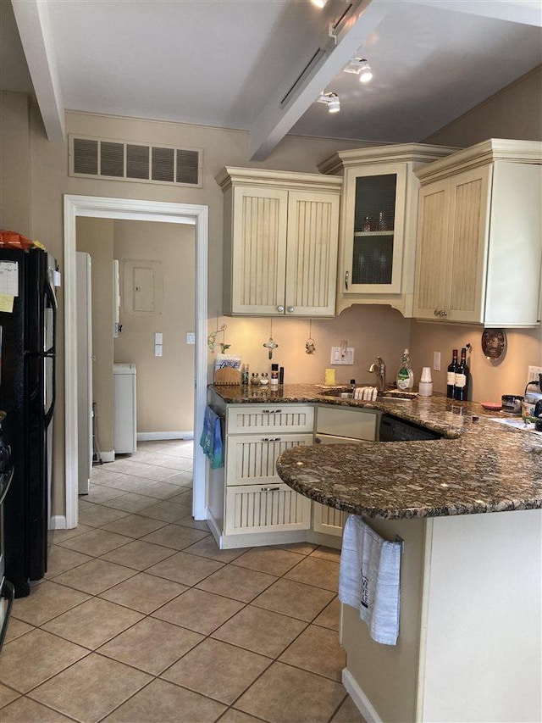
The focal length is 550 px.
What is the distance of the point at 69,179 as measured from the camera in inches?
136

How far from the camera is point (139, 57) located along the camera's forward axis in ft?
8.92

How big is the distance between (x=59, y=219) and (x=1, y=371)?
1233mm

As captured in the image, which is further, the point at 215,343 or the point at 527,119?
the point at 215,343

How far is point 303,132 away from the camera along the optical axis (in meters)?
3.78

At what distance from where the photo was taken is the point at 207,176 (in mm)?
3695

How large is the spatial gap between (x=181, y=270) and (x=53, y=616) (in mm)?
4072

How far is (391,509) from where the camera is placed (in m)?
1.38

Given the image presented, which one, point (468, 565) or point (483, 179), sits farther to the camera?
point (483, 179)

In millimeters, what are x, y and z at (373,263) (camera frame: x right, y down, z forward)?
(655, -631, 3539)

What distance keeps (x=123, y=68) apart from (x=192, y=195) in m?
0.96

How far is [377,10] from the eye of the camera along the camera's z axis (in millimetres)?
1871

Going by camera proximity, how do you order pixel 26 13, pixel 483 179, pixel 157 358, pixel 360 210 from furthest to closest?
1. pixel 157 358
2. pixel 360 210
3. pixel 483 179
4. pixel 26 13

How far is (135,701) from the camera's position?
205cm

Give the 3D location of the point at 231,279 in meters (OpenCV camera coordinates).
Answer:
(-0.25, -0.52, 3.48)

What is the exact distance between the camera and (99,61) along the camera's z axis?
2.77 m

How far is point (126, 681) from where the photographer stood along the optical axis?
7.10 feet

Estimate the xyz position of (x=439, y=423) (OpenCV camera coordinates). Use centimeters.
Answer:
(79, 29, 259)

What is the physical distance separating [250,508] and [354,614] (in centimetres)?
138

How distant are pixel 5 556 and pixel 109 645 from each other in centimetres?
74

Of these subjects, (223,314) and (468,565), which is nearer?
(468,565)

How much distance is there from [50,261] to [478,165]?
228 cm

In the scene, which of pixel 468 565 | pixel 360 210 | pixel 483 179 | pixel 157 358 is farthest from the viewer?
pixel 157 358
